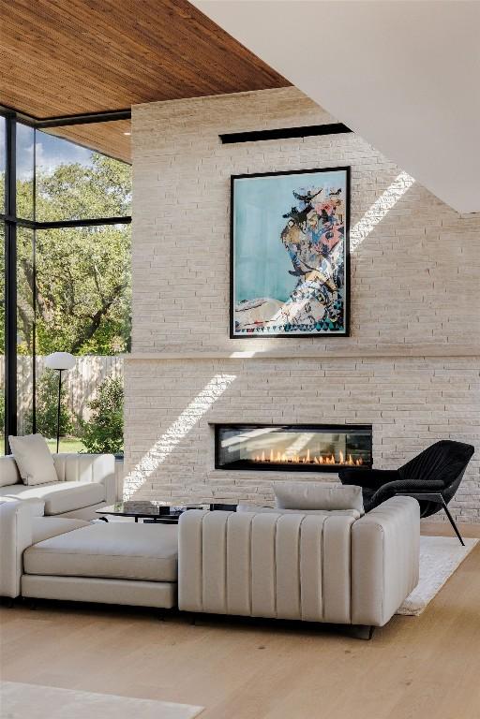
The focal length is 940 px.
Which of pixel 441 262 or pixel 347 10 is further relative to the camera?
pixel 441 262

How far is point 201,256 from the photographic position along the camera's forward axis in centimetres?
947

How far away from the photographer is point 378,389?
28.9ft

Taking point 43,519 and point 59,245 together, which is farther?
point 59,245

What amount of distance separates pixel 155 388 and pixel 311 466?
1787 millimetres

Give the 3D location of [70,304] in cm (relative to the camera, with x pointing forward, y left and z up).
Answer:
(1035, 186, 60)

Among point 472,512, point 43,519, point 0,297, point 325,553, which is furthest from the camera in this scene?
point 0,297

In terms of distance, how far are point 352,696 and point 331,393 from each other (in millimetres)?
5139

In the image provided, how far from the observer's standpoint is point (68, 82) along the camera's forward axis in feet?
29.9

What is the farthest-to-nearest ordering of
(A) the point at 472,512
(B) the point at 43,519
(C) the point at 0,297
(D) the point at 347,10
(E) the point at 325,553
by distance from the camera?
(C) the point at 0,297, (A) the point at 472,512, (B) the point at 43,519, (E) the point at 325,553, (D) the point at 347,10

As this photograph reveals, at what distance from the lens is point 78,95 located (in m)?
9.57

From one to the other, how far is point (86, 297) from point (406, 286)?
3.56 meters

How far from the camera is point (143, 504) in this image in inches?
297

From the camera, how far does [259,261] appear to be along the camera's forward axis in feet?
30.3

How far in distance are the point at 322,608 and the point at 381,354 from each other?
13.9ft

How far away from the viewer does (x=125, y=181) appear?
33.4ft

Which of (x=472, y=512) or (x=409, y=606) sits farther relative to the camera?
(x=472, y=512)

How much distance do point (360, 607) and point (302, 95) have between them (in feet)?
18.8

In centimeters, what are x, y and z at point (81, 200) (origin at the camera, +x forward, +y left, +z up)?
(1036, 175, 175)

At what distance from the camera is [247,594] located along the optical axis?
4.96 meters

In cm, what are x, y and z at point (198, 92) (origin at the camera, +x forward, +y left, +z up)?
(931, 41, 265)

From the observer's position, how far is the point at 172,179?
962cm

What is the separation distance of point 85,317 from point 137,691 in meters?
6.63
